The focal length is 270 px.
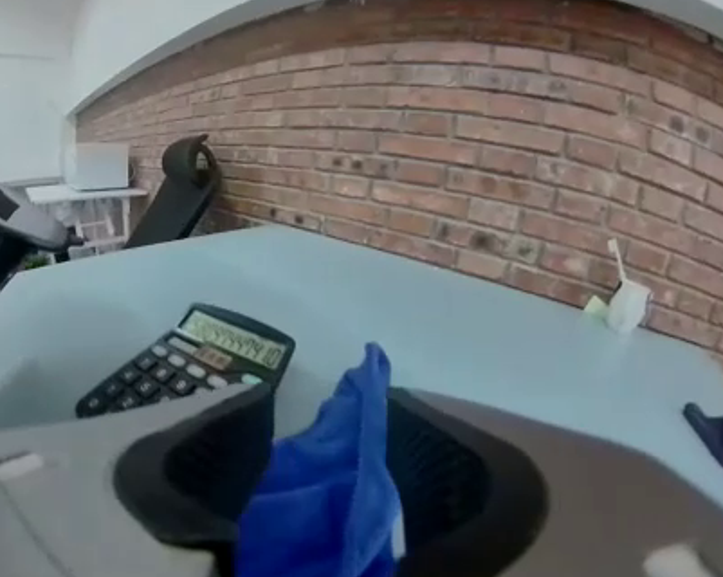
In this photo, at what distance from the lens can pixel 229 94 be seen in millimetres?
769

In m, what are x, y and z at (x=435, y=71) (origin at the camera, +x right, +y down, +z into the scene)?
(0.185, -0.493, 0.513)

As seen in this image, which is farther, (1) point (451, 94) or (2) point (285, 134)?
(2) point (285, 134)

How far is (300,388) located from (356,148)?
2.000 feet

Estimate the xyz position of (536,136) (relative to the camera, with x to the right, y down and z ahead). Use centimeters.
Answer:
(37.7, -30.6, 48.0)

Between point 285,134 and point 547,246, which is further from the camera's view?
point 285,134

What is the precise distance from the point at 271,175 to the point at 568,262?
2.759 feet

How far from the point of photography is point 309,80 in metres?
0.640

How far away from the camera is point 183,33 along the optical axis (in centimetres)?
62.3

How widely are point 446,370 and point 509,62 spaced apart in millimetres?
630

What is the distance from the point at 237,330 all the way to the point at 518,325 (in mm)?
425

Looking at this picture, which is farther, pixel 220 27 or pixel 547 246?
pixel 220 27

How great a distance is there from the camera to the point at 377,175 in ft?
2.136

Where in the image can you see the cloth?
(330, 514)

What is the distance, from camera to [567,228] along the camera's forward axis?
0.510 m

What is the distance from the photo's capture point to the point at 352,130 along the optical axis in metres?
0.640

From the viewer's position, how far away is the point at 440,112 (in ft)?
1.782

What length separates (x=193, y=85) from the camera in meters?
0.833
